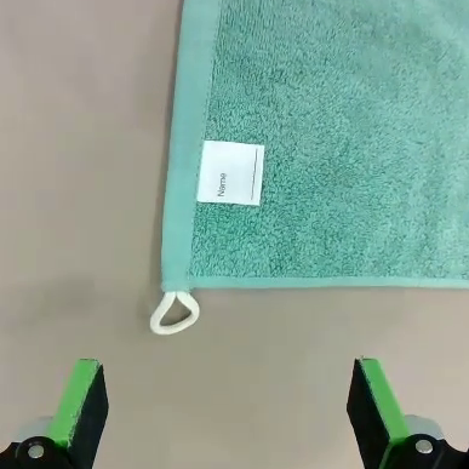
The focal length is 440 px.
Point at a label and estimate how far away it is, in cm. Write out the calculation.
Location: (230, 172)
Opposite edges: (228, 204), (232, 142)
Span in the image = sqrt((232 - 228)**2 + (204 - 142)**2) = 62 px
Physical span ~ 3.3 cm
Depth = focal length * physical span / span in the image = 440 * 3.3 / 62 = 23.4 cm
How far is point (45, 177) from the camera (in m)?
0.207
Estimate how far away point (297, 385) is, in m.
0.296
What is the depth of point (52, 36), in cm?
18.2
